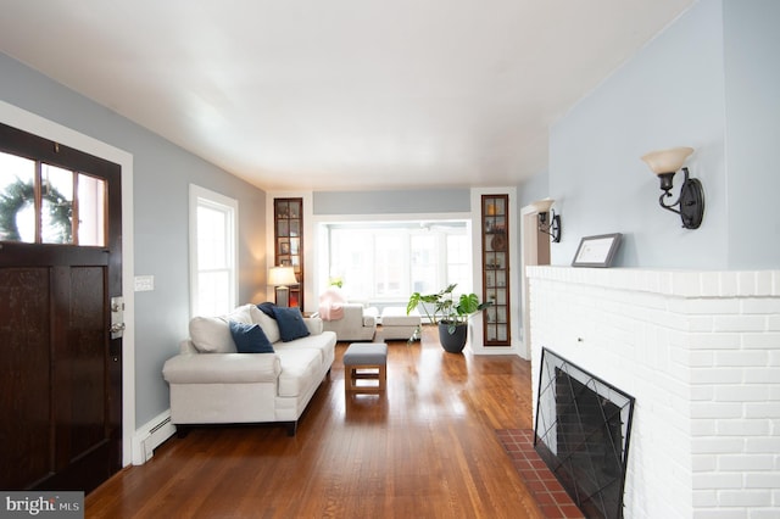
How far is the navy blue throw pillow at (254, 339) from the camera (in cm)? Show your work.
Edge pixels: (229, 321), (273, 352)
Real size ≈ 46.0 cm
Apparent size = √((273 - 229)² + (352 - 321)²) = 54 px
Focal length ≈ 340 px
Depth = focal length · real size / apparent size = 340 · 46.0 / 54 = 289.6 cm
